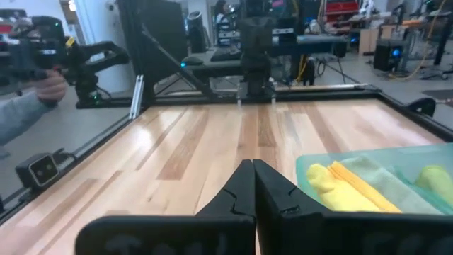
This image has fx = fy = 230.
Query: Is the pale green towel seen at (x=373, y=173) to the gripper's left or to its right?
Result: Right
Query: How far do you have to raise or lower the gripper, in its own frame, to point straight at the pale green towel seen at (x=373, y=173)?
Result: Down by 3.7 inches
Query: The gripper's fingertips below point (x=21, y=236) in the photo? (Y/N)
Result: N
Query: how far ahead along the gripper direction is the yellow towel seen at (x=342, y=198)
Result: About 3.9 inches
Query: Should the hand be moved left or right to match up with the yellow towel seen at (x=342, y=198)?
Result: Right
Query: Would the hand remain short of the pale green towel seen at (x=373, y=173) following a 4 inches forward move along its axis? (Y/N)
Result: Y
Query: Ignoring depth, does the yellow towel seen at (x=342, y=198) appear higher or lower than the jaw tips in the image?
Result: Lower
